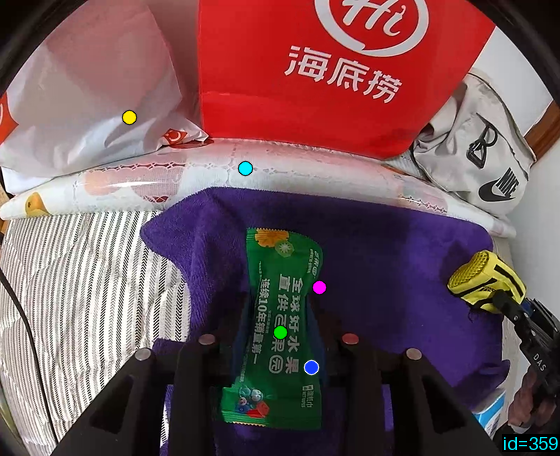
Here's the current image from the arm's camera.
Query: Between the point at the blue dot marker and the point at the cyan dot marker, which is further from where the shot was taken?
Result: point at the cyan dot marker
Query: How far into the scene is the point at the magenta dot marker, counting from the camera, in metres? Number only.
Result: 0.146
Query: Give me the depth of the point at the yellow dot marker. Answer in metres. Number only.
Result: 0.108
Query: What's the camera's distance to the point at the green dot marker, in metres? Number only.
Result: 0.109
